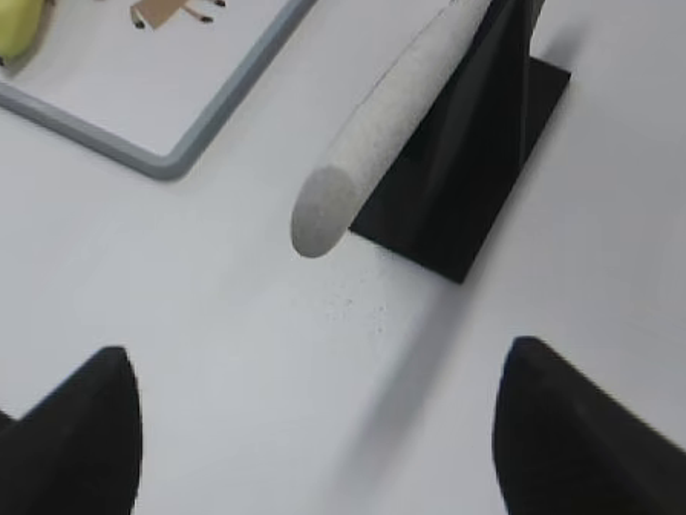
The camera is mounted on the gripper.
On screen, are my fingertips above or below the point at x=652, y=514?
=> above
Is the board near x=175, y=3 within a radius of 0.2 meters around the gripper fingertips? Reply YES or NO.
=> NO
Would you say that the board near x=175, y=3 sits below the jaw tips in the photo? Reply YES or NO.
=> NO
